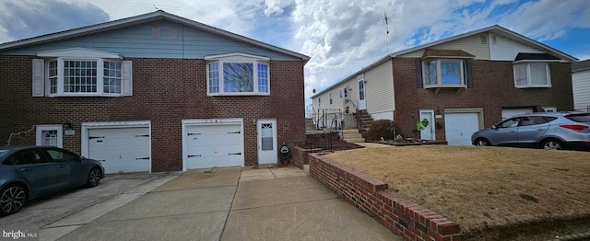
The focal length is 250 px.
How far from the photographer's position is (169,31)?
10.4m

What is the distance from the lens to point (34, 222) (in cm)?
451

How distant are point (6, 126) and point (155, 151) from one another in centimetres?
536

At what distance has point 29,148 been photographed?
5867mm

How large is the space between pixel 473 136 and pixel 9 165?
1463cm

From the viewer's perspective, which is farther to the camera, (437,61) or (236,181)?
(437,61)

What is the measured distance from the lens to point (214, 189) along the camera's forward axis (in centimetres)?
644

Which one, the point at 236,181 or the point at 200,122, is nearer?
the point at 236,181

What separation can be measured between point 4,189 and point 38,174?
79cm

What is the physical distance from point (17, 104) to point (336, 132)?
514 inches

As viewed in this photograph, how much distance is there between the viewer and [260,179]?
744 cm

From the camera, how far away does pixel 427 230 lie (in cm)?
269

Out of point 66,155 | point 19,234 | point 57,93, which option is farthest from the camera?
point 57,93

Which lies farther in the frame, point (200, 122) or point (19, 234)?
point (200, 122)

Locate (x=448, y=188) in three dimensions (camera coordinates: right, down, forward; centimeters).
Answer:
(224, 99, 359)

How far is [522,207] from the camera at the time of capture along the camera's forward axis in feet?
9.86

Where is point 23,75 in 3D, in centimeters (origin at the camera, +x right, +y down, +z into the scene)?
(-1030, -170, 933)

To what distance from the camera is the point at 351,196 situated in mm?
4676

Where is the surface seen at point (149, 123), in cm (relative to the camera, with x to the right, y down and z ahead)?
(-591, 13, 1000)

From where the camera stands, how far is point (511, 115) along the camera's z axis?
47.7 ft

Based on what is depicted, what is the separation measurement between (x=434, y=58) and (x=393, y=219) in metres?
12.8

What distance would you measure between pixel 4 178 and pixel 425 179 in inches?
315

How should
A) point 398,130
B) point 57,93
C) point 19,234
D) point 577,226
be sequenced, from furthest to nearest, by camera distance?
point 398,130 → point 57,93 → point 19,234 → point 577,226
